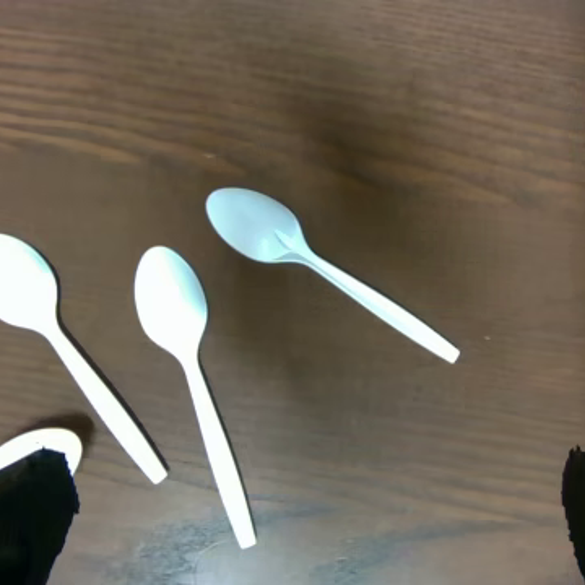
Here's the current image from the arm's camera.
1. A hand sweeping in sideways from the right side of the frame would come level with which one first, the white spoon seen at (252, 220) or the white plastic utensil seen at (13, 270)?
the white spoon
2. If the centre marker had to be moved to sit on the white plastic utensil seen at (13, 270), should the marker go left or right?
left
